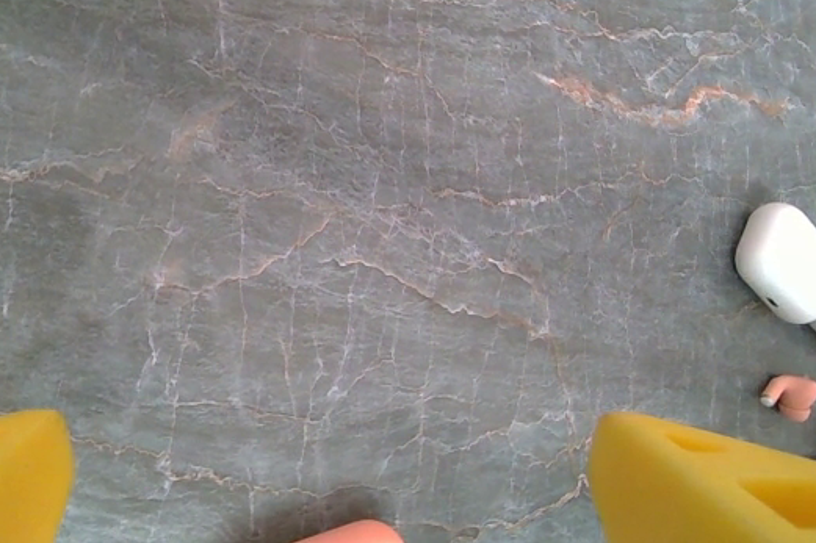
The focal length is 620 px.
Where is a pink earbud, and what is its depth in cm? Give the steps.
Location: (793, 391)
Endpoints: (781, 413), (798, 376)
Span in the image = √((798 − 781)² + (413 − 376)²) = 41 px
Actual span ≈ 2.0 cm
Depth = focal length × actual span / span in the image = 620 × 2.0 / 41 = 30.2 cm
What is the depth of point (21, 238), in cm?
16.7
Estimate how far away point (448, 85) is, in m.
0.229
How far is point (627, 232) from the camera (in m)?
0.268
